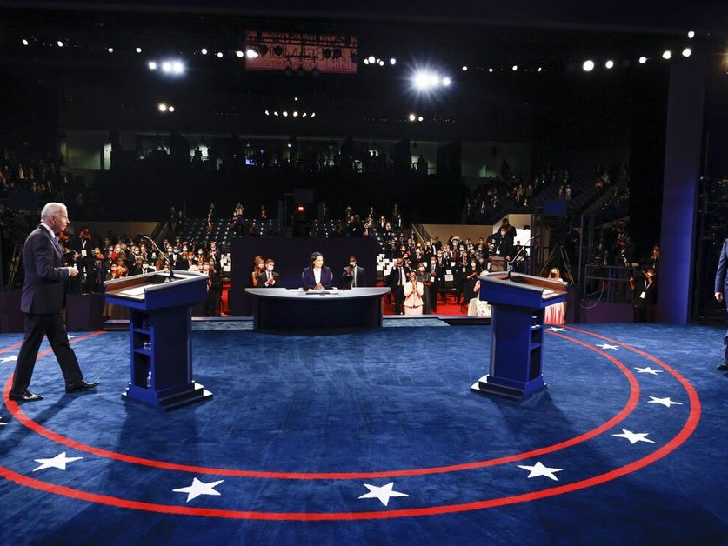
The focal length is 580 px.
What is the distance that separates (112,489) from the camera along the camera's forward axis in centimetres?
392

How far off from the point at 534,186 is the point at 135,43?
15458mm

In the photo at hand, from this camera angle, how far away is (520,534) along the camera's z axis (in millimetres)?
3373

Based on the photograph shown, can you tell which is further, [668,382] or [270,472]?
[668,382]

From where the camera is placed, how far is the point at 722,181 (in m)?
10.6

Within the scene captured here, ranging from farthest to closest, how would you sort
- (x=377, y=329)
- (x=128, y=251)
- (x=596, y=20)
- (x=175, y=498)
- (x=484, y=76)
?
(x=484, y=76), (x=128, y=251), (x=377, y=329), (x=596, y=20), (x=175, y=498)

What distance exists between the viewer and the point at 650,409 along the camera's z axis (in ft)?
18.7

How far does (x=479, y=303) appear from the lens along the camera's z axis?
11339mm

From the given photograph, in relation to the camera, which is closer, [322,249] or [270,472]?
[270,472]

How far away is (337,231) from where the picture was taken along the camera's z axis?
1828 centimetres

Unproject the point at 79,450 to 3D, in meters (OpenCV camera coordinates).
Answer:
(-2.22, 1.39, 4.56)

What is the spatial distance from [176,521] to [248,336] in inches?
219

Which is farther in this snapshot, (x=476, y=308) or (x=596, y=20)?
(x=476, y=308)

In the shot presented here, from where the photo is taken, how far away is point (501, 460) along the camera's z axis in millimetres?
4436

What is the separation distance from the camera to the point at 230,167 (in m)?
25.0

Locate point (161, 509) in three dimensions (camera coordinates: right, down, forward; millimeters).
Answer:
(-1265, 1475, 3645)

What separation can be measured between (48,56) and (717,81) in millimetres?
17866

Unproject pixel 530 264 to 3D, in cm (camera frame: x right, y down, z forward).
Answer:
(333, -16, 1154)

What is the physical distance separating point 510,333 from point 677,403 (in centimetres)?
183

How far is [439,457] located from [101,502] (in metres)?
2.38

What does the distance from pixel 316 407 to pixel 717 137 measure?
9.53 meters

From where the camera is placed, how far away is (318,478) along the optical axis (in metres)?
4.11

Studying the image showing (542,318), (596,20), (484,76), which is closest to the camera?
(542,318)
